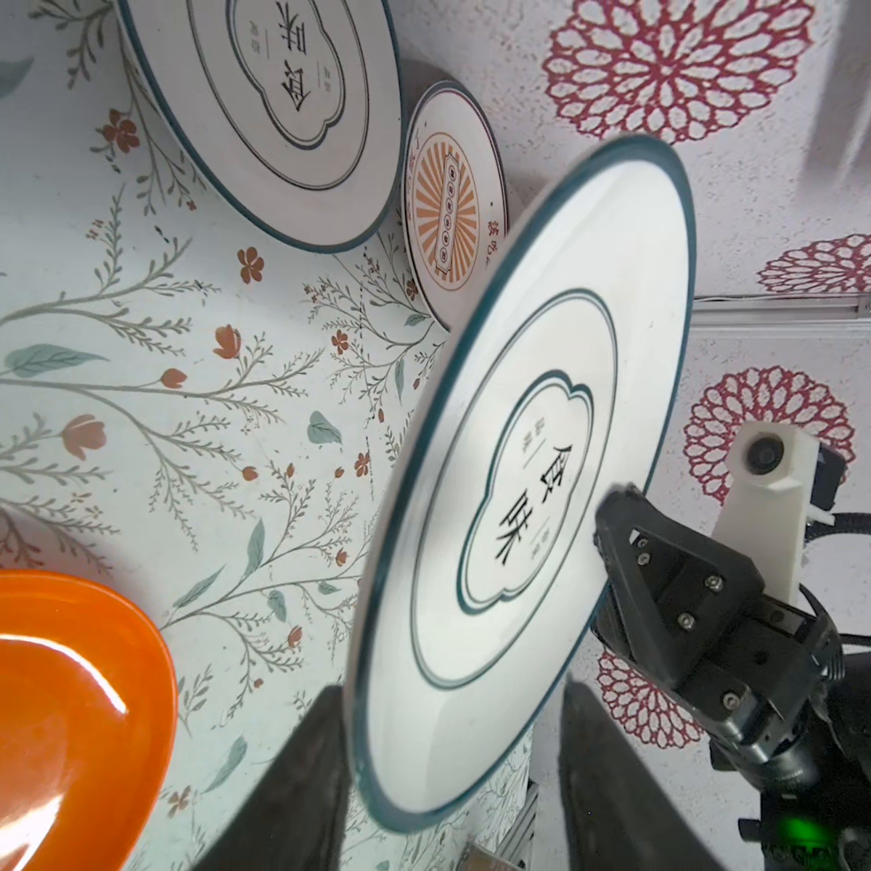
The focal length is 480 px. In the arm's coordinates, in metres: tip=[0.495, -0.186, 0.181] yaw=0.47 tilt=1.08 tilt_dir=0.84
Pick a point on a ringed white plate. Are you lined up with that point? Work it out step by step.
Ringed white plate: pixel (538, 427)
Spot straight below the gripper: (33, 545)
Offset right in the image ≈ 0.053 m
Offset up in the image ≈ 0.046 m
Image right, in the arm's axes = (cos(yaw), sin(yaw)) = (cos(0.47), sin(0.47)) = (0.892, 0.453)
Image up, in the arm's axes = (-sin(yaw), cos(yaw)) = (-0.453, 0.892)
Move = offset right · image right + offset up · image up = 0.053 · (0.892, 0.453) + 0.046 · (-0.453, 0.892) = (0.026, 0.065) m
Target = tip + move = (0.495, -0.186) + (0.026, 0.065) = (0.521, -0.121) m
Length of the move = √(0.026² + 0.065²) = 0.070 m
Lined up (within 0.02 m)? 0.070 ≥ 0.02, so no
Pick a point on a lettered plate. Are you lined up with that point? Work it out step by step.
Lettered plate: pixel (451, 183)
Spot straight below the gripper: (33, 545)
Offset right in the image ≈ 0.292 m
Offset up in the image ≈ 0.199 m
Image right, in the arm's axes = (cos(yaw), sin(yaw)) = (cos(0.47), sin(0.47)) = (0.892, 0.453)
Image up, in the arm's axes = (-sin(yaw), cos(yaw)) = (-0.453, 0.892)
Move = offset right · image right + offset up · image up = 0.292 · (0.892, 0.453) + 0.199 · (-0.453, 0.892) = (0.170, 0.310) m
Target = tip + move = (0.495, -0.186) + (0.170, 0.310) = (0.665, 0.124) m
Length of the move = √(0.170² + 0.310²) = 0.354 m
Lined up (within 0.02 m)? 0.354 ≥ 0.02, so no
